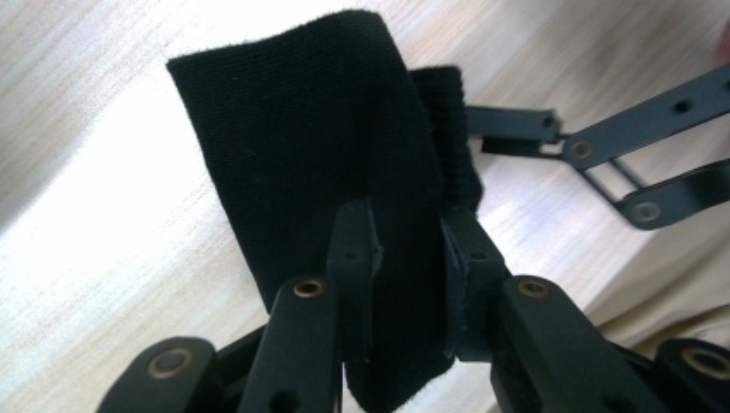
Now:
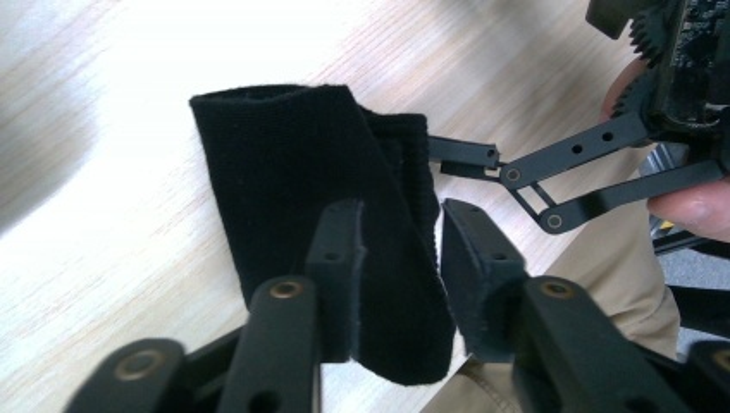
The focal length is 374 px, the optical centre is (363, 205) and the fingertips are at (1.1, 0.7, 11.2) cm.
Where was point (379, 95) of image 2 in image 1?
[403, 51]
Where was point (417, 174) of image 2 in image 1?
[452, 146]
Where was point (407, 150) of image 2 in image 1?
[436, 115]
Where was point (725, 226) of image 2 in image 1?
out of view
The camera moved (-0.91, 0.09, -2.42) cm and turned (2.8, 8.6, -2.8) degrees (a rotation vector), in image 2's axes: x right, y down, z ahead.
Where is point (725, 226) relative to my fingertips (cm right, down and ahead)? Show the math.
Same point in image 1: out of view, so can't triangulate
Depth by eye ≈ 13.0 cm
Right of the camera = (x - centre x) · depth / focal length = (725 - 363) · 13.0 / 374 = 12.6 cm
Down from the camera = (y - centre y) · depth / focal length = (226 - 205) · 13.0 / 374 = 0.7 cm
From the fingertips = (right, down, depth) - fingertips = (12.6, 0.7, 13.0) - (1.1, 0.7, 11.2) = (11.5, 0.0, 1.8) cm
Would closing now pinch that exact spot? no
